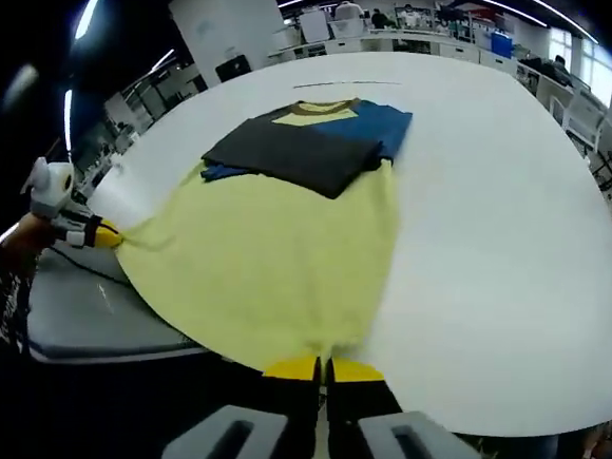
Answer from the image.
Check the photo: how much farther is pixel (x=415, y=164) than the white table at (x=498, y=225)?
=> roughly 0.073 m
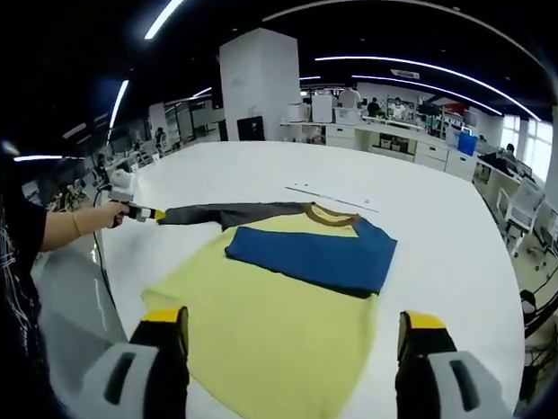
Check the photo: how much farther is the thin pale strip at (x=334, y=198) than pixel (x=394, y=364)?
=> roughly 0.369 m
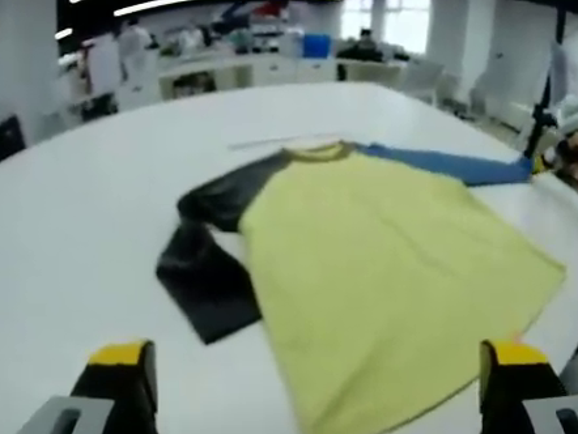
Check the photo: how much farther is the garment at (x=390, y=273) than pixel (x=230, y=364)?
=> roughly 0.068 m
